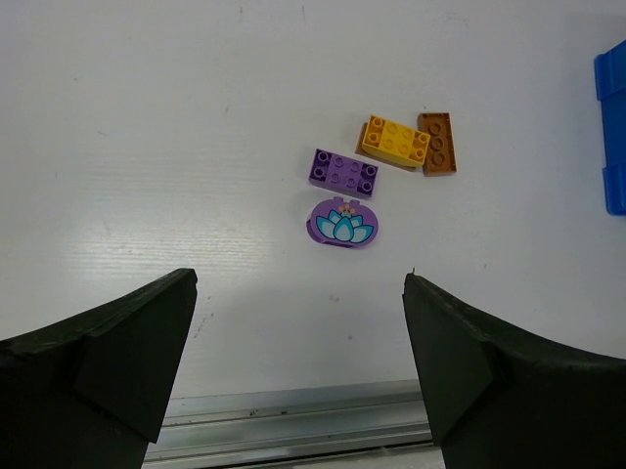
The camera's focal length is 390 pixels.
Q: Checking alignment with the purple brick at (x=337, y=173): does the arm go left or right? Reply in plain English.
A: Compared with the jaws, the purple brick at (x=337, y=173) is off to the right.
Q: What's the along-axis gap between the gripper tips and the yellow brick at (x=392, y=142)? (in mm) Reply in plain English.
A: The forward offset of the yellow brick at (x=392, y=142) from the gripper's fingertips along the approach axis is 219 mm.
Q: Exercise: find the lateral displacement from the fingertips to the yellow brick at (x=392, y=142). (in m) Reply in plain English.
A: The side-to-side move that centers the gripper on the yellow brick at (x=392, y=142) is 0.079 m to the right.
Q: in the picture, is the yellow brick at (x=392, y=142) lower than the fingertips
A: No.
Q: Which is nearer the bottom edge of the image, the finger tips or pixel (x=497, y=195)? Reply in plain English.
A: The finger tips are closer to the bottom edge than pixel (x=497, y=195).
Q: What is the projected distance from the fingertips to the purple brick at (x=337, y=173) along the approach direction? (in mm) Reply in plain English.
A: Along the gripper's pointing direction, the purple brick at (x=337, y=173) lies ahead of the fingertips by 197 mm.
